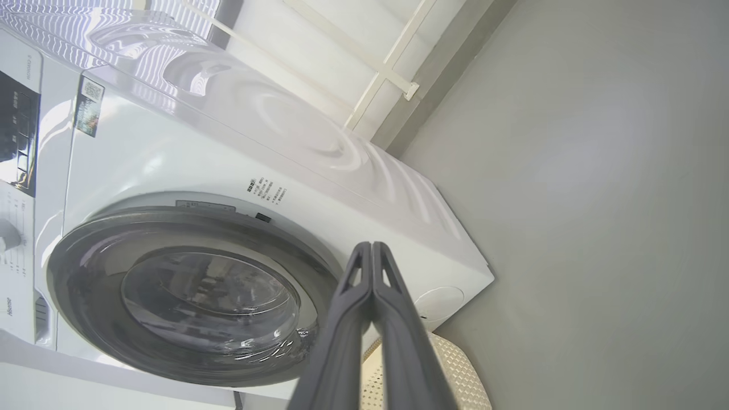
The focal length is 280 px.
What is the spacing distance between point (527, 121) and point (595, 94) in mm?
150

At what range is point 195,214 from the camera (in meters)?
0.352

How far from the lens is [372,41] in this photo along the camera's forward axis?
1148 mm

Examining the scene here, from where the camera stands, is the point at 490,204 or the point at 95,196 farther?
the point at 490,204

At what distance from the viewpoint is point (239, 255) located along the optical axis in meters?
0.396

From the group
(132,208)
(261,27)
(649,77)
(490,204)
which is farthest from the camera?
(261,27)

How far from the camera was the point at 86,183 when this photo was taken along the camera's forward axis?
35.2cm

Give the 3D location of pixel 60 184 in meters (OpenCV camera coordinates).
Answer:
(-0.387, -0.056, 0.350)

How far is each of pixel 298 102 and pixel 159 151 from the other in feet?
1.405

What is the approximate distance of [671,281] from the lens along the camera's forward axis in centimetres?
34.3

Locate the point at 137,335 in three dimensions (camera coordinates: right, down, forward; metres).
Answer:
(-0.420, 0.201, 0.521)

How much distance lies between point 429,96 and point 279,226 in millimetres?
937

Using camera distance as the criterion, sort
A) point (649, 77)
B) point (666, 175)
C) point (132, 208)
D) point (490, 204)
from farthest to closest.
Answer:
point (490, 204) → point (649, 77) → point (666, 175) → point (132, 208)

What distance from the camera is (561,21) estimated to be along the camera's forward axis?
0.705m

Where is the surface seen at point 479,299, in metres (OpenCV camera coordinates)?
(0.249, 0.152, 0.593)

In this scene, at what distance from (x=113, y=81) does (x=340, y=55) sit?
105.2 centimetres

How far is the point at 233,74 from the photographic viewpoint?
55.7cm

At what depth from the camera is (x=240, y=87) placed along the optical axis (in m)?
0.520

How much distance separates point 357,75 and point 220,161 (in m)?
1.051

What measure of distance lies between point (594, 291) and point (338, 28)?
119.8 cm

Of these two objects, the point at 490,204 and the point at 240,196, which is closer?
the point at 240,196

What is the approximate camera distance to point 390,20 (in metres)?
1.109

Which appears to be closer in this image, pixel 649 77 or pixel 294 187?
pixel 294 187
